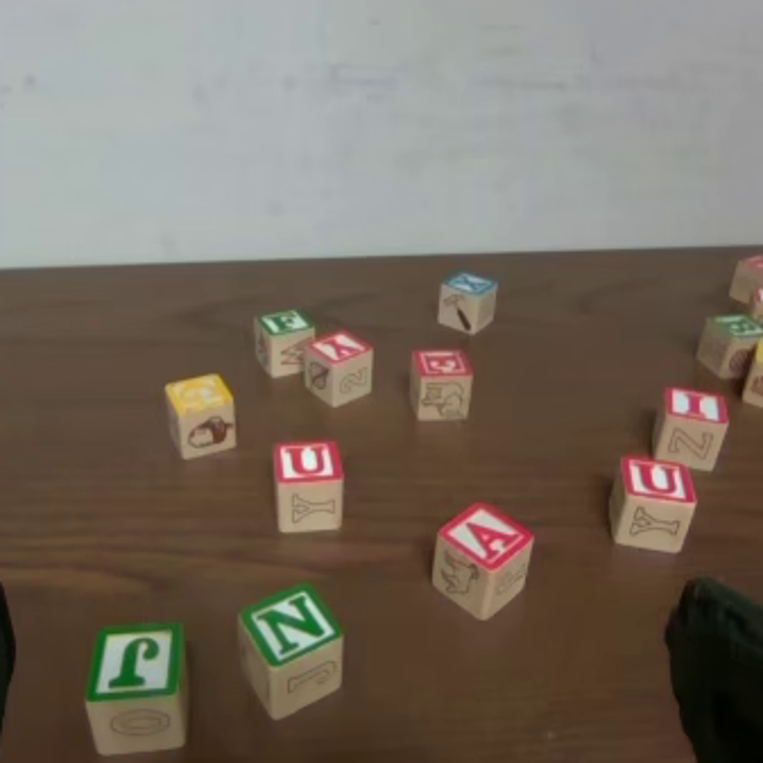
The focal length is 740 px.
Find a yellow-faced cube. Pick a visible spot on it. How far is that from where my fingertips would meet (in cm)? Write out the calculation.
Where the fingertips would meet: at (328, 622), depth ≈ 9.5 cm
Yellow-faced cube: at (198, 397), depth ≈ 39.3 cm
Ahead = object depth - fingertip depth = 39.3 - 9.5 = 29.8 cm
Right of the fingertips ≈ -7.2 cm
Down from the fingertips ≈ -1.5 cm
Total distance = √(ahead² + right² + down²) = √(29.8² + (-7.2)² + (-1.5)²) = 30.7 cm
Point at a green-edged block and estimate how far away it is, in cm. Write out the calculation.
Location: (293, 628)
Edges: (254, 642), (325, 607)
Size in pixels = √((325 - 254)² + (642 - 607)²) = 79 px
Physical size ≈ 2.9 cm
Distance from the camera = focal length × physical size / size in pixels = 740 × 2.9 / 79 = 27.2 cm
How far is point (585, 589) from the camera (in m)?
0.321
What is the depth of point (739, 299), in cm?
56.5
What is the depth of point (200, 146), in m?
0.572
